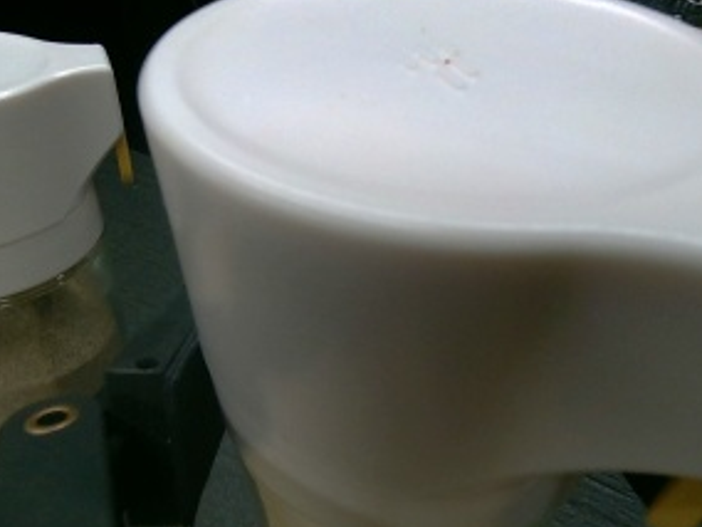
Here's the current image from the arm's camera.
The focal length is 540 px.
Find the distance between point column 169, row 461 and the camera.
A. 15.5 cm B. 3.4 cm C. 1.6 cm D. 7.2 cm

D

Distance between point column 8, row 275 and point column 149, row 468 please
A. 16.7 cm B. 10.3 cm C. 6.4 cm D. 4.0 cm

C

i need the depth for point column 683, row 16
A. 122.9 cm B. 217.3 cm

A

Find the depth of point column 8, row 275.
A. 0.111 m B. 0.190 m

A

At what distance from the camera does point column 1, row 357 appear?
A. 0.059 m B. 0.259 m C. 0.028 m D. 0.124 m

D

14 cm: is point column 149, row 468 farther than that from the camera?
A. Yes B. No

B

